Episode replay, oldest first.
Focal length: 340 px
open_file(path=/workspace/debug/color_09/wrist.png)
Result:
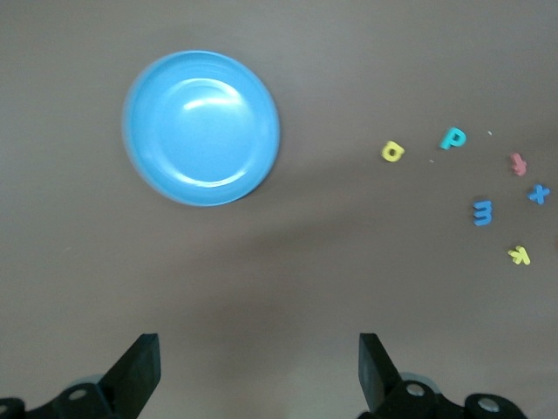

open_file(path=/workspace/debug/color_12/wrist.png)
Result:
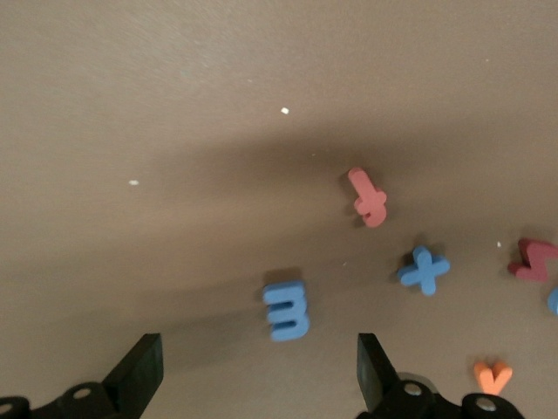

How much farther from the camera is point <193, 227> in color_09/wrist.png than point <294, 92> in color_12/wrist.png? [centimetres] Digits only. 32.7
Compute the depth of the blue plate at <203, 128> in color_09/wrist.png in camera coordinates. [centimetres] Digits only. 45.6
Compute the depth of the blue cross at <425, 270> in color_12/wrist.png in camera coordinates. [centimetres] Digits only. 20.6
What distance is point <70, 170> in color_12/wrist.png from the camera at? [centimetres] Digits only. 17.8
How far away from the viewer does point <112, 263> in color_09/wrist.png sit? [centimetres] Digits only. 51.1
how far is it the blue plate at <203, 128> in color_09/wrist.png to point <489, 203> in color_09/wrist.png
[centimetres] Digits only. 42.8
